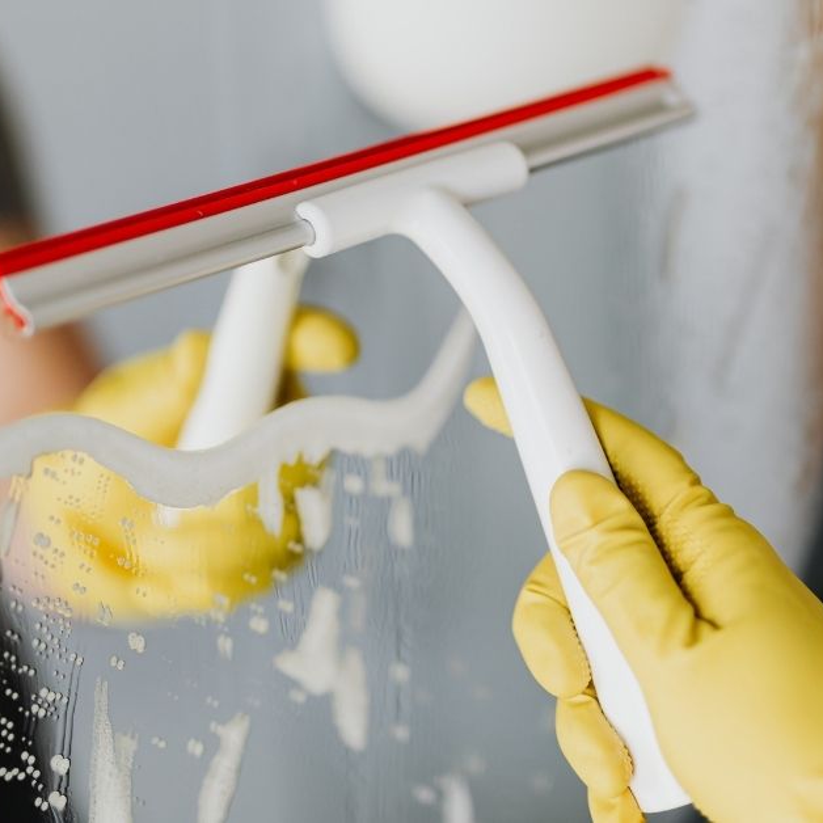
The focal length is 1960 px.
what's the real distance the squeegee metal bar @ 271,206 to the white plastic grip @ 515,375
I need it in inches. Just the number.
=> 3.4
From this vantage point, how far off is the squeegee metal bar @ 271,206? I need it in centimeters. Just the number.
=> 54.9
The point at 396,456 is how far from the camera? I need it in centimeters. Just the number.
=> 63.4
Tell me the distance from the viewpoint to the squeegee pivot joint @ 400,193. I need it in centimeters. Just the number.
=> 57.2
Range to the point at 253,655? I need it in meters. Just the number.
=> 0.609
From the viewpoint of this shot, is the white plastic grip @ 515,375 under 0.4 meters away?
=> nope
